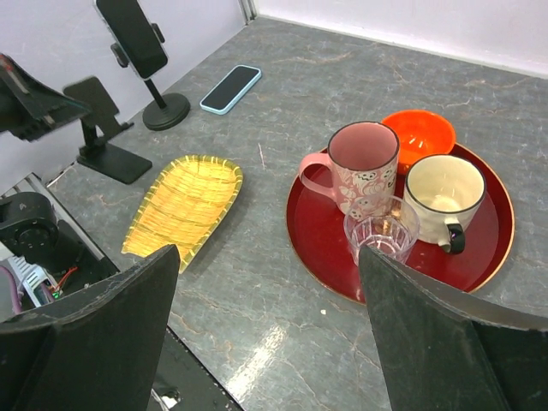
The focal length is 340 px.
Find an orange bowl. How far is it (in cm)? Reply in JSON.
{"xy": [425, 133], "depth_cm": 50.5}
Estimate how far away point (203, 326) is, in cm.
46.1
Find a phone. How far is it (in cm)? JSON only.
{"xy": [236, 83], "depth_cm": 75.2}
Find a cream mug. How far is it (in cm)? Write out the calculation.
Location: (443, 192)
Endpoints: (424, 241), (456, 158)
Span in pixels = √((456 - 424)² + (241 - 158)²) = 89 px
Real span ≈ 11.3 cm
Distance = focal length · real span / span in pixels = 340 · 11.3 / 89 = 43.2 cm
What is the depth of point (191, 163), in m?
0.612
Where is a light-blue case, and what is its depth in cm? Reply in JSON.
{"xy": [253, 80], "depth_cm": 74.8}
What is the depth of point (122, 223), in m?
0.606
